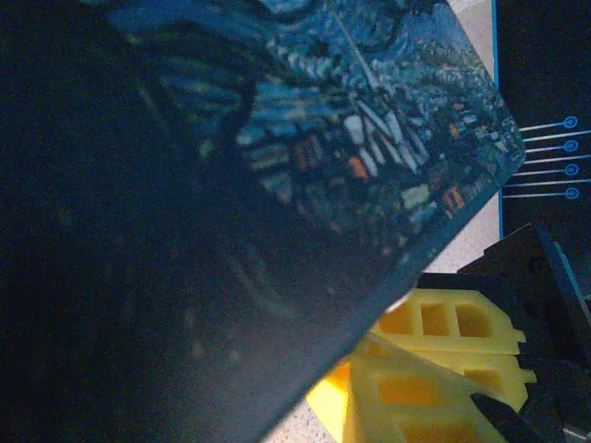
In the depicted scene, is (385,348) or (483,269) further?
(483,269)

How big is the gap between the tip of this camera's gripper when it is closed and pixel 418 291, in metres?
0.043

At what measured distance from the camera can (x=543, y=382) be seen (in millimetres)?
97

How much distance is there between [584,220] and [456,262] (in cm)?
30.2

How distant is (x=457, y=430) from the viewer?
2.28 inches

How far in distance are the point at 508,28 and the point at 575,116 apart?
189 mm

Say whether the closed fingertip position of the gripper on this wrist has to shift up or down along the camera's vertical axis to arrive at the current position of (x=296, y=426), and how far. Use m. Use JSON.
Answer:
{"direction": "down", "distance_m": 0.080}

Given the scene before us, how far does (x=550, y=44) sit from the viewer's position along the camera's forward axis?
56.6cm

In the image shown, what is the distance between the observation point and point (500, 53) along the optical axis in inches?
24.15

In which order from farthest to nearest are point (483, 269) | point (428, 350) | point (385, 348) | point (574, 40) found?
point (574, 40), point (483, 269), point (428, 350), point (385, 348)

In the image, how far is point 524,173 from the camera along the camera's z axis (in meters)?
0.599

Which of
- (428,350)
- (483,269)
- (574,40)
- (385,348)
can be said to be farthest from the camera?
(574,40)

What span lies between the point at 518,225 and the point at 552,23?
325 mm

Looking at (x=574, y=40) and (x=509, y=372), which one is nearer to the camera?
(x=509, y=372)

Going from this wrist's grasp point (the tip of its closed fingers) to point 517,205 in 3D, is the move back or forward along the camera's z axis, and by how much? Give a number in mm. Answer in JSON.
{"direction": "forward", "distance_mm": 513}

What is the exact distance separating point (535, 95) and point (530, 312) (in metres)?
0.608

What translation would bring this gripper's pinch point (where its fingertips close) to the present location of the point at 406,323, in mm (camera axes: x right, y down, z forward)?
(32, -4, 13)

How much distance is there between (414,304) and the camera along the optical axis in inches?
4.29

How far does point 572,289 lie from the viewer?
119 mm

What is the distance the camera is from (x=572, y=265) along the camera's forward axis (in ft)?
1.836

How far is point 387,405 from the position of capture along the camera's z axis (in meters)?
0.061

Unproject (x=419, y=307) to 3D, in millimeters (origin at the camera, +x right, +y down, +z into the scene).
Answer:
(38, 26, 108)

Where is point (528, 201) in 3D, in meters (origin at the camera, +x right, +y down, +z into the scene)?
(0.390, -0.032, 0.596)

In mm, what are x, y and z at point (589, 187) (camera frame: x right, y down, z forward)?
(449, -51, 543)

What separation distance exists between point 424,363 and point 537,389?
48 millimetres

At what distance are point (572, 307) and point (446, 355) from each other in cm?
4.9

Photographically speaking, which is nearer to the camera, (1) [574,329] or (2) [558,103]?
(1) [574,329]
